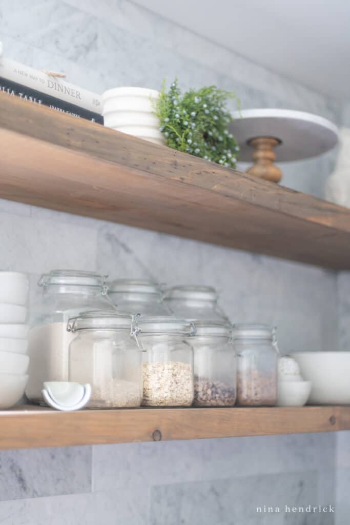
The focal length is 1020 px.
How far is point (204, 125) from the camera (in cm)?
198.6
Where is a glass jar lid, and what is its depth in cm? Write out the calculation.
Location: (72, 278)
Edges: (40, 278), (105, 279)
Size in pixels = sqrt((105 - 40)**2 + (279 - 278)**2) = 65 px
Physical size ~ 12.0 cm
Distance from the camera = focal length * physical size / size in pixels = 1020 * 12.0 / 65 = 188.3 cm
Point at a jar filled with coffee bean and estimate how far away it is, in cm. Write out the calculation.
Location: (214, 365)
Edges: (212, 321), (216, 406)
Size in pixels = sqrt((216 - 212)**2 + (406 - 321)**2) = 85 px
Physical size ~ 15.9 cm
Distance from the camera = focal length * physical size / size in pixels = 1020 * 15.9 / 85 = 190.8 cm
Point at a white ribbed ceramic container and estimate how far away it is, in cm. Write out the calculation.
Location: (132, 112)
Edges: (105, 91), (163, 140)
Size in pixels = sqrt((163 - 105)**2 + (140 - 91)**2) = 76 px
Physical size ~ 14.2 cm
Distance from the camera = focal length * physical size / size in pixels = 1020 * 14.2 / 76 = 190.6 cm
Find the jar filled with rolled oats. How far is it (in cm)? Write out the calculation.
Location: (166, 360)
Edges: (161, 317), (170, 405)
Size in pixels = sqrt((170 - 161)**2 + (405 - 317)**2) = 88 px
Physical size ~ 15.8 cm
Distance from the camera = focal length * physical size / size in pixels = 1020 * 15.8 / 88 = 183.1 cm
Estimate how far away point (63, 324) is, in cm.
179.5
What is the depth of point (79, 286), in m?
1.869
